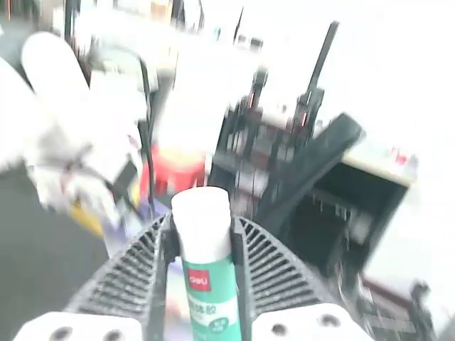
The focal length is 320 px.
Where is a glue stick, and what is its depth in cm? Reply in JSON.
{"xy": [201, 211], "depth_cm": 11.5}
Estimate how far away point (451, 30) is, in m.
1.47
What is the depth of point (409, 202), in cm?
165.7
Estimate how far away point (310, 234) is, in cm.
179.8
